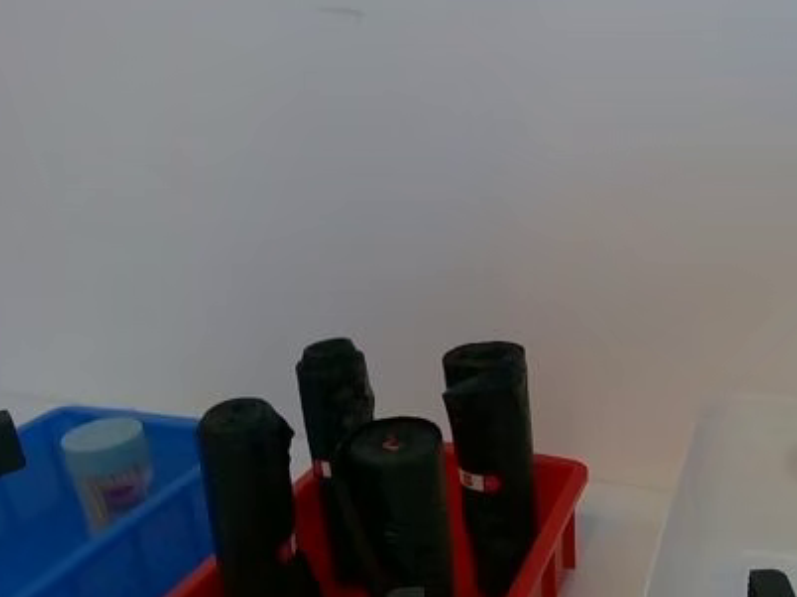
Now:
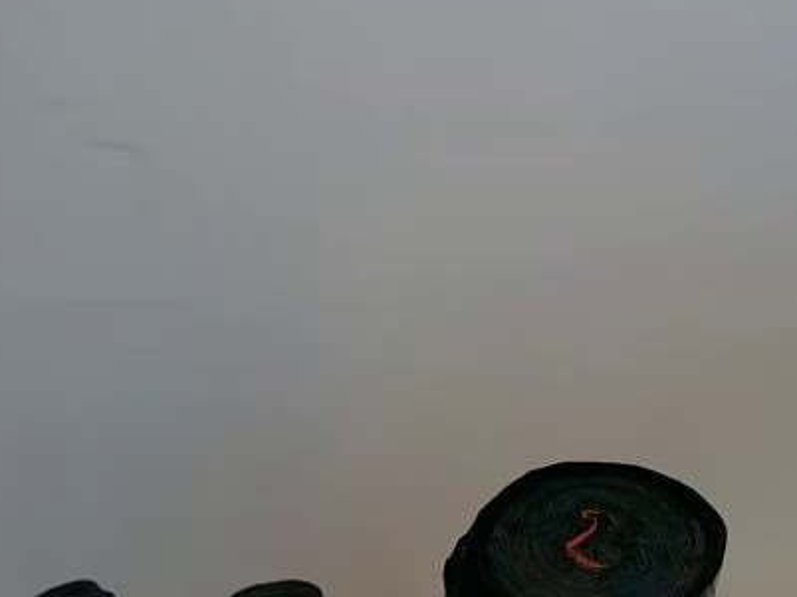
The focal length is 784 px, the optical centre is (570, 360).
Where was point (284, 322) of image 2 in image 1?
[480, 159]
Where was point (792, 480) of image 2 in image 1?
out of view
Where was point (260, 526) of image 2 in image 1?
[450, 340]
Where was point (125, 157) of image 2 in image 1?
[358, 20]
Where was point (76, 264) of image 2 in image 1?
[313, 114]
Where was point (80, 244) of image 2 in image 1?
[317, 97]
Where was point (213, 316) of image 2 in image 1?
[421, 155]
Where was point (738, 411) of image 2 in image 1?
out of view
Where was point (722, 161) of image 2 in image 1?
out of view
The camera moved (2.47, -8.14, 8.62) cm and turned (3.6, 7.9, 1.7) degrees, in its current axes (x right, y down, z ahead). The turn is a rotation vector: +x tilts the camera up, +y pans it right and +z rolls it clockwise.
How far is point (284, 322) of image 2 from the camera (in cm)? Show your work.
In image 1: (480, 159)
Lens distortion: small
Without the rotation = (480, 159) rotated by (-3.6, -7.9, -1.7) degrees = (365, 211)
Parallax in y = 211 - 322 = -111 px
Pixels from centre = 211 - 360 = -149 px
Depth = (focal length · move down - pixels from centre · move ahead) / parallax = (784 · (-8.14) - (-149) · 8.62) / (-111) = (-6381.76 - (-1284.38)) / (-111) = -5097.38 / (-111) = 45.9 cm
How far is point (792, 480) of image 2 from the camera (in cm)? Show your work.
In image 1: out of view, so can't triangulate
Estimated depth ≈ 43.8 cm
